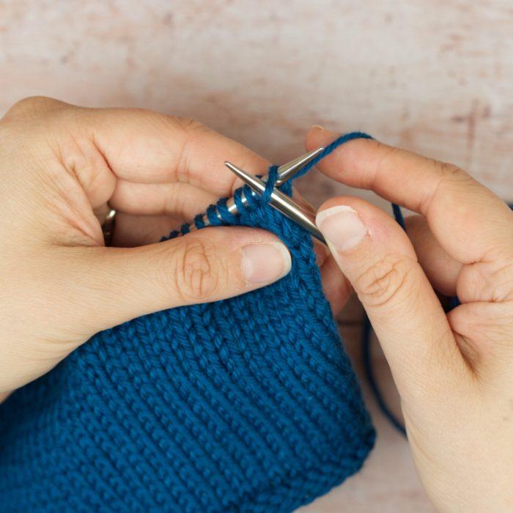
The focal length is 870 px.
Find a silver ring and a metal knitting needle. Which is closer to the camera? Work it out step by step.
Silver ring: at (109, 226), depth ~ 27.7 cm
Metal knitting needle: at (281, 179), depth ~ 23.6 cm
Compare the depths: 23.6 < 27.7
Answer: metal knitting needle
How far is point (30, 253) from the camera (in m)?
0.241
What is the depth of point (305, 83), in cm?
29.2
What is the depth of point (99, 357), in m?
0.256
